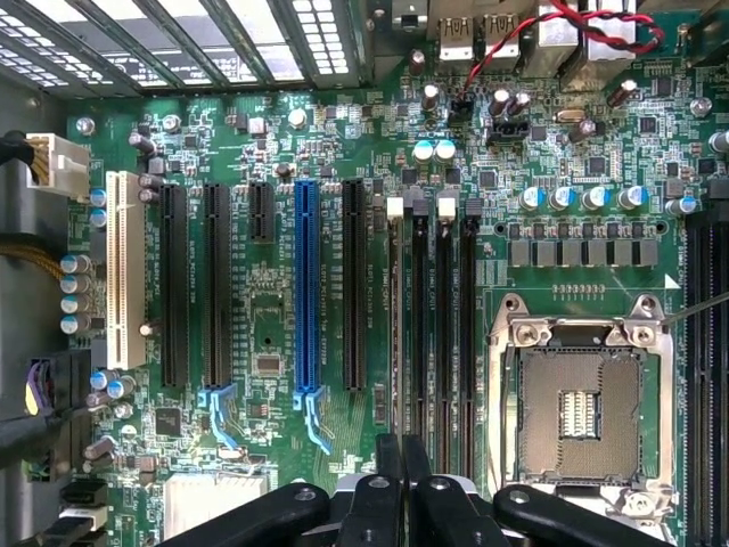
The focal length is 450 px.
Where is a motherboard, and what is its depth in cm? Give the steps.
Position in the image: (333, 268)
Endpoints: (61, 281), (699, 279)
Size in the image = √((699 - 61)² + (281 - 279)²) = 638 px
Real size ≈ 27.6 cm
Distance = focal length × real size / size in the image = 450 × 27.6 / 638 = 19.5 cm
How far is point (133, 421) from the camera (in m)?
0.208
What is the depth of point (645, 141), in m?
0.189
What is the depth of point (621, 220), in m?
0.189
